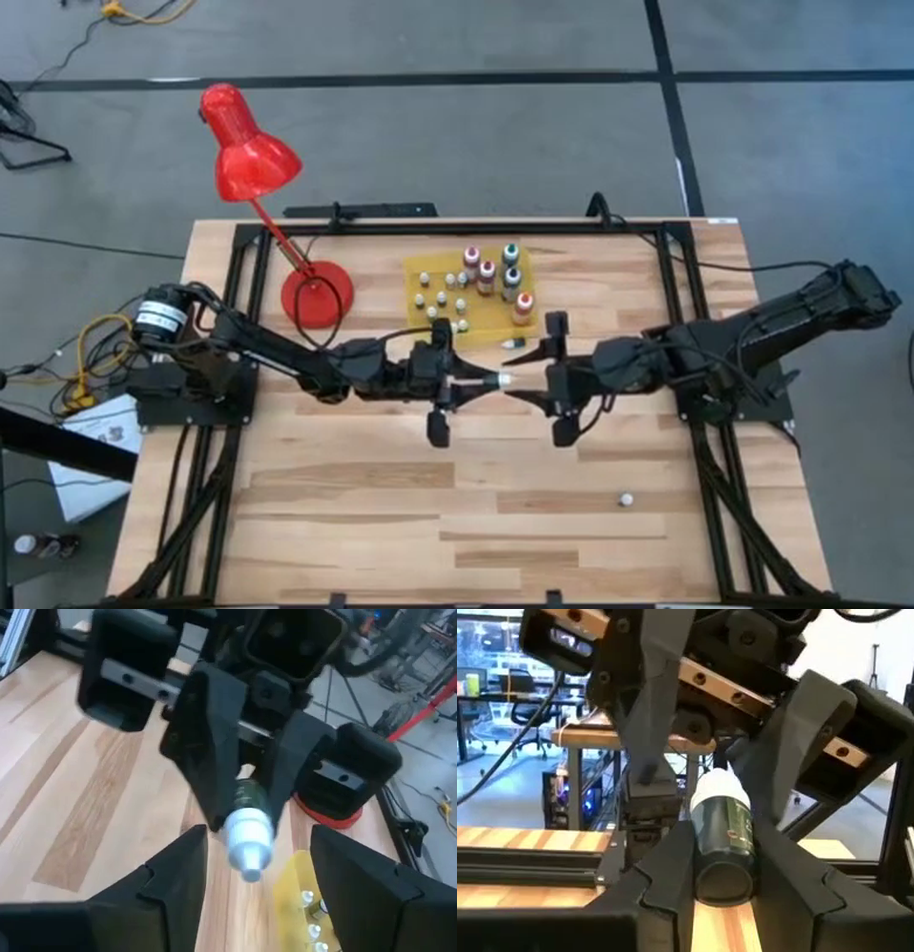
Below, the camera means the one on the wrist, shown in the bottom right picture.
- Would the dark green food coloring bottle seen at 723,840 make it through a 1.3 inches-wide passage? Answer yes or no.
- Yes
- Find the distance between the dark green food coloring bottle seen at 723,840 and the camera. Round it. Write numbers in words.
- Three inches
